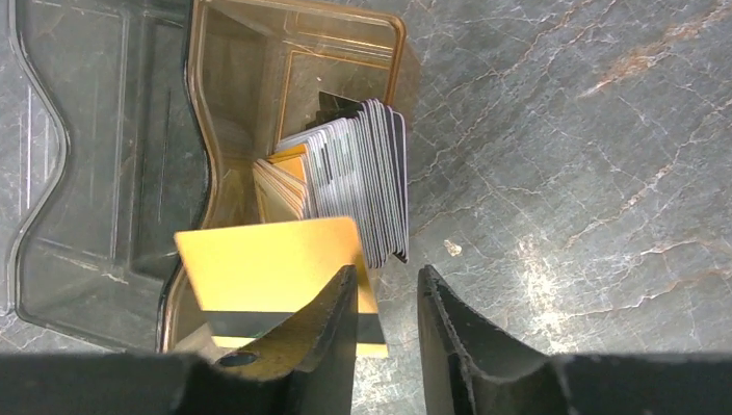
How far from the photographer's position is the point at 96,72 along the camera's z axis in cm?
26.2

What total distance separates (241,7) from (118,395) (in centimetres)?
17.2

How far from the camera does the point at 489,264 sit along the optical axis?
0.220 metres

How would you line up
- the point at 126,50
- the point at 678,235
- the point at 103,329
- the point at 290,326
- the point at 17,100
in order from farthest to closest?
the point at 17,100, the point at 126,50, the point at 103,329, the point at 678,235, the point at 290,326

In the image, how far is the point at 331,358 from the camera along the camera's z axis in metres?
0.080

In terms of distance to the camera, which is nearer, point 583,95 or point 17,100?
point 583,95

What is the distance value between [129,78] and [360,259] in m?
0.193

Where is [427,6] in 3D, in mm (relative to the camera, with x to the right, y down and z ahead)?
(29, -93, 210)

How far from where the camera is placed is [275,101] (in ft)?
0.772

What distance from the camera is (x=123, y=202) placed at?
10.66 inches

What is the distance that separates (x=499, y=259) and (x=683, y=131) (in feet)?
0.322

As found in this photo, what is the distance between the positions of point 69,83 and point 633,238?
0.313 m

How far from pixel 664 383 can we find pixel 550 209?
0.189 m

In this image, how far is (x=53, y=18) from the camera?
26.5 centimetres

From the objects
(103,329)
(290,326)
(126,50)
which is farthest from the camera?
(126,50)

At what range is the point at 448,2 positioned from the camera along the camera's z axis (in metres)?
0.207

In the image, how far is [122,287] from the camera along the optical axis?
265 millimetres

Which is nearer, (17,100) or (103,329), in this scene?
(103,329)

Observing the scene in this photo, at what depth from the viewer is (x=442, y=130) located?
21.7 cm

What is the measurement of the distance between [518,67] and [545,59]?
12mm

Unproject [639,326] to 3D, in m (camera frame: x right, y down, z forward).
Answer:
(0.131, 0.057, 0.205)

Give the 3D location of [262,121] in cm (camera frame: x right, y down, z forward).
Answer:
(-5.3, -4.4, 23.5)

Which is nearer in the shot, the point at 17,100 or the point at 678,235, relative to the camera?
the point at 678,235
